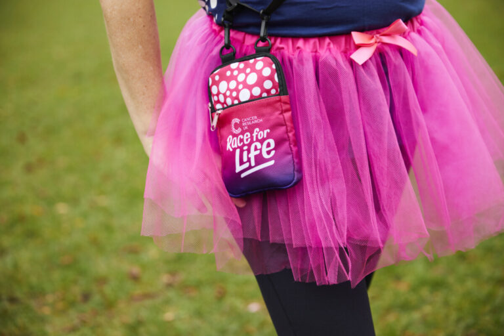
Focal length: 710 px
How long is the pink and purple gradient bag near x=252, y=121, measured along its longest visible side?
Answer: around 23.0 centimetres
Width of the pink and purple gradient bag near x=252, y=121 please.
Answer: around 10.2 centimetres
